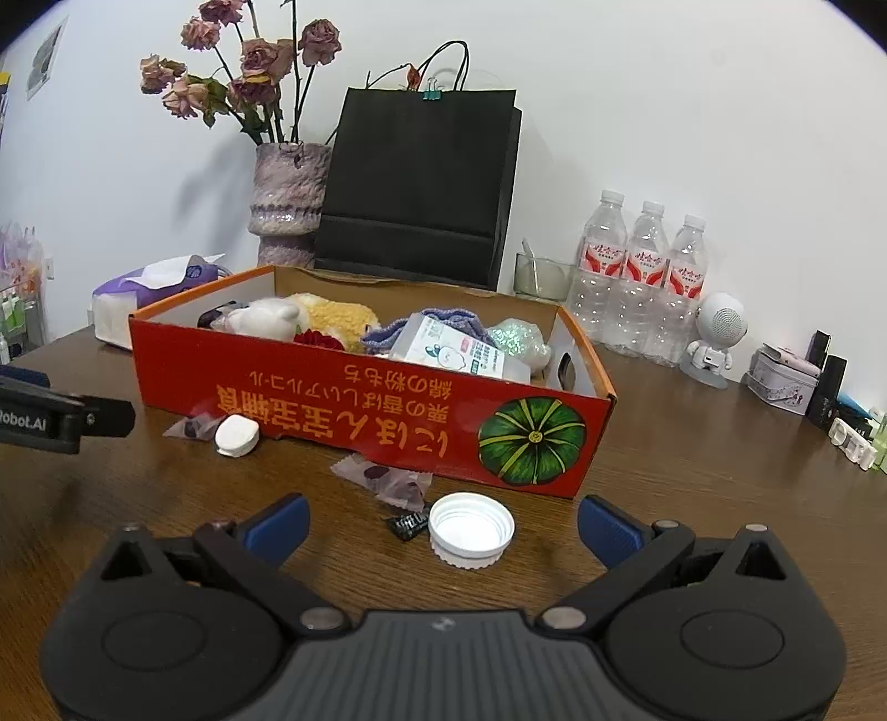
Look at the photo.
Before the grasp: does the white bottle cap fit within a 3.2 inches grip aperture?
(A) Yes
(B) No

(A)

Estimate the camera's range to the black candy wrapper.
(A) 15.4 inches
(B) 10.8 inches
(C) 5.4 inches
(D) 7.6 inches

(D)

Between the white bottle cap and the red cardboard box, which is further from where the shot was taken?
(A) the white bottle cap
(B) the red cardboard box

(B)

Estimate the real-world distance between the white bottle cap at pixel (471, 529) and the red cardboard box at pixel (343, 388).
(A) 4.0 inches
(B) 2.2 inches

(A)

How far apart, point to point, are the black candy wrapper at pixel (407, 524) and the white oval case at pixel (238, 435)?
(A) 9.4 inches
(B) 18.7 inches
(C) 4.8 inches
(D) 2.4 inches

(C)

